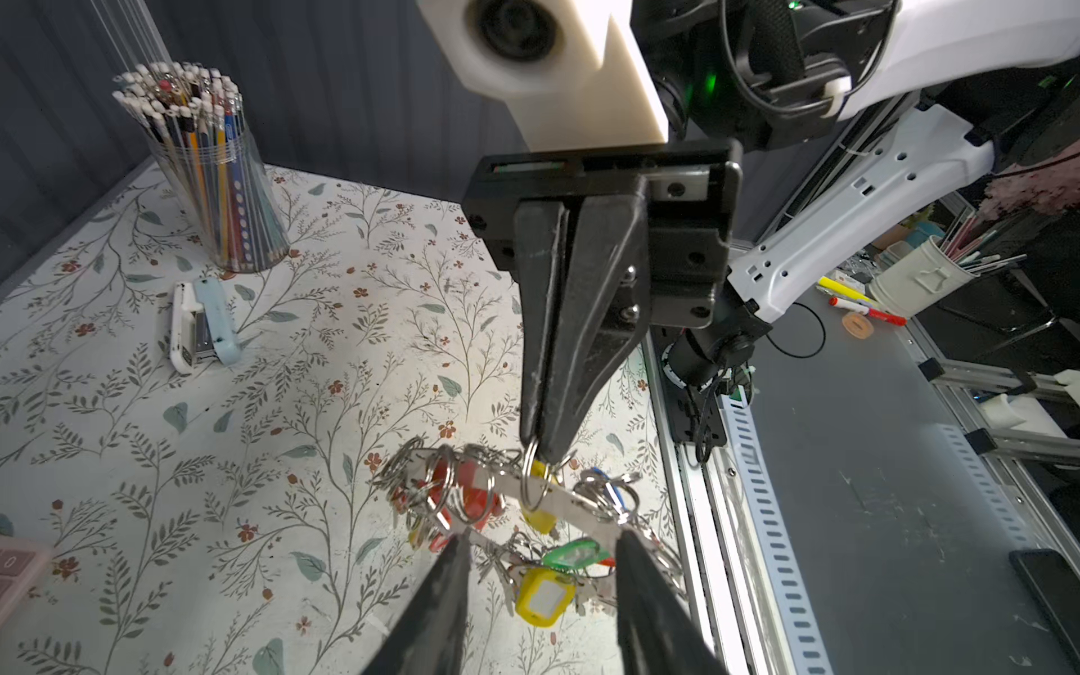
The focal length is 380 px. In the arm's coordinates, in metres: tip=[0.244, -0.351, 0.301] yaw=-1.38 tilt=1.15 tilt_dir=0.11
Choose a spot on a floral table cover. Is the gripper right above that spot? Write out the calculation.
Floral table cover: at (234, 558)
Where the gripper would land: (477, 633)
Error right in the picture ≈ -0.202 m
Error up in the picture ≈ 0.046 m
Picture right, in the arm's axes = (cos(yaw), sin(yaw)) = (cos(-1.38), sin(-1.38)) = (0.190, -0.982)
Picture up, in the arm's axes = (-sin(yaw), cos(yaw)) = (0.982, 0.190)
Move = error right × picture right + error up × picture up = -0.202 × (0.190, -0.982) + 0.046 × (0.982, 0.190) = (0.007, 0.207) m
Goal = tip + move = (0.244, -0.351) + (0.007, 0.207) = (0.251, -0.144) m
Distance to move = √(0.007² + 0.207²) = 0.207 m
Lined up (within 0.02 m)? 0.207 ≥ 0.02, so no
